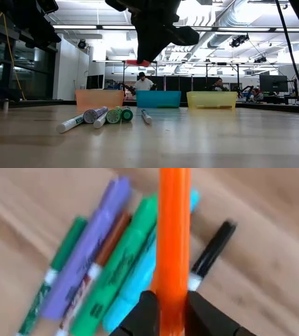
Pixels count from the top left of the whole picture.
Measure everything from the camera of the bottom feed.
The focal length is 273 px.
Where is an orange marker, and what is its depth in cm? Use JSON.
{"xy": [173, 205], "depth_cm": 9.3}
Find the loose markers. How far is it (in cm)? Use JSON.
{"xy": [109, 272], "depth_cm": 20.1}
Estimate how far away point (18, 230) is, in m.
0.228
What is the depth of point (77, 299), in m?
0.208
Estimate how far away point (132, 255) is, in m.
0.198
